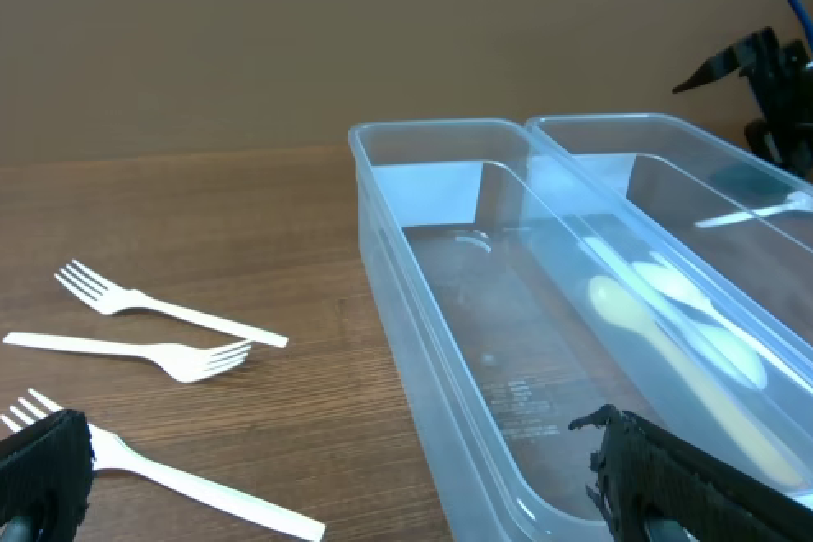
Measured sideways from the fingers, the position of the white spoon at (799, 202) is 28 centimeters to the right.
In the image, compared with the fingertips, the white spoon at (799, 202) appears higher.
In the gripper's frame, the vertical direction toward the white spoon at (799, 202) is down.
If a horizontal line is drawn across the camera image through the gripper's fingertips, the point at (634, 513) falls below it.
